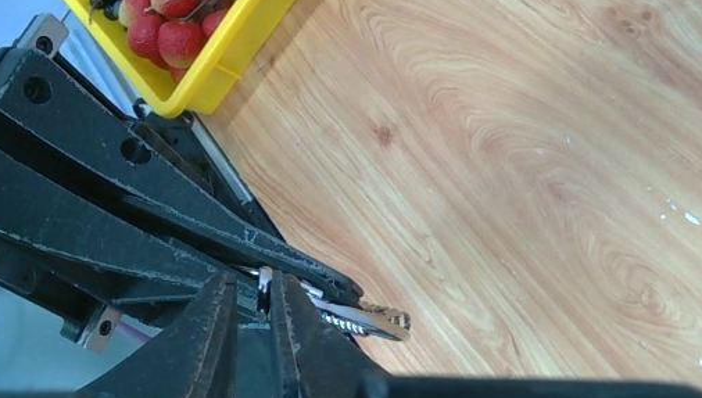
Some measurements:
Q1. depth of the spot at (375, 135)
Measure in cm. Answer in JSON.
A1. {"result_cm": 46.3}

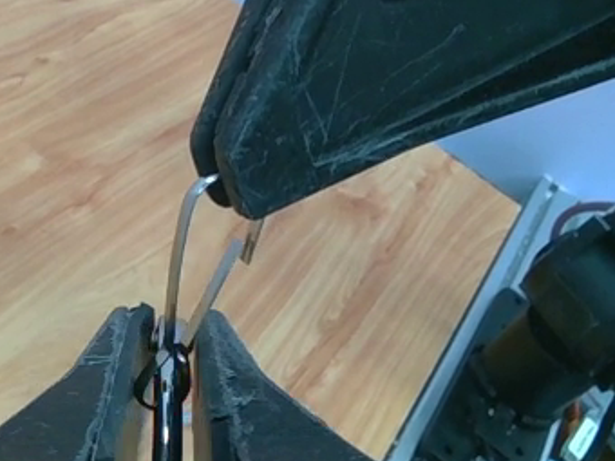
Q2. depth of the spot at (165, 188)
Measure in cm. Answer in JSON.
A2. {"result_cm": 55.1}

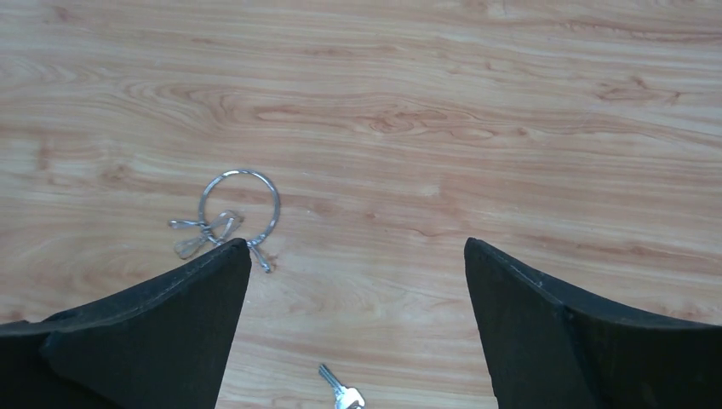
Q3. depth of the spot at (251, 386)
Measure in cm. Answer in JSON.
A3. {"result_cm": 34.2}

